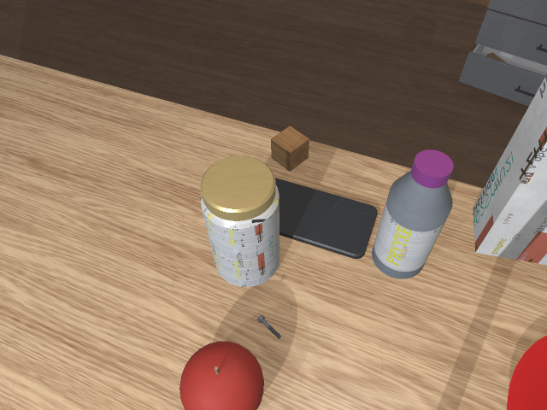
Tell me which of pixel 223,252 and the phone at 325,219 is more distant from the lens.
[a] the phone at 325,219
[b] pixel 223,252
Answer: a
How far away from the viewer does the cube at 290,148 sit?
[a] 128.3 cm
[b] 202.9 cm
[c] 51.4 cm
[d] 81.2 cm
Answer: c
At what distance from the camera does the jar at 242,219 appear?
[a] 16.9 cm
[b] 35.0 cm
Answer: b
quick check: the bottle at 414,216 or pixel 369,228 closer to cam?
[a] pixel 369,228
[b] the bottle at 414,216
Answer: b
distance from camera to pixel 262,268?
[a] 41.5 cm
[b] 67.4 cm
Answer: a
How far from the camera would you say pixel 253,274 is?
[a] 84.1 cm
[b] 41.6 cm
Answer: b
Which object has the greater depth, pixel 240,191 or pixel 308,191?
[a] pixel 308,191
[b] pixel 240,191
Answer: a
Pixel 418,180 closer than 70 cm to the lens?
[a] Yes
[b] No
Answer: a
